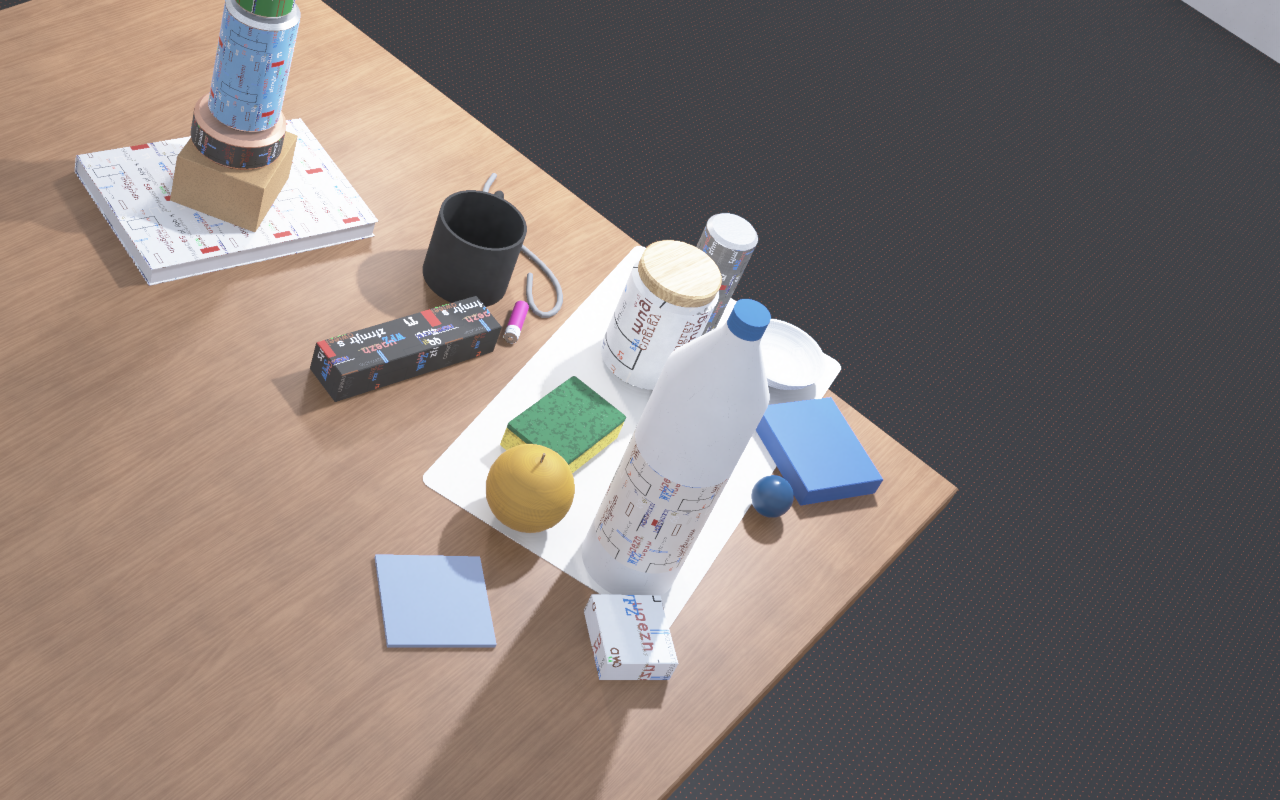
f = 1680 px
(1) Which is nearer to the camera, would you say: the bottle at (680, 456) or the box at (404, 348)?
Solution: the bottle
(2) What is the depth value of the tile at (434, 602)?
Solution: about 1.39 meters
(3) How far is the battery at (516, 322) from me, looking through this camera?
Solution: about 1.64 meters
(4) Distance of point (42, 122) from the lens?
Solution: about 1.64 meters
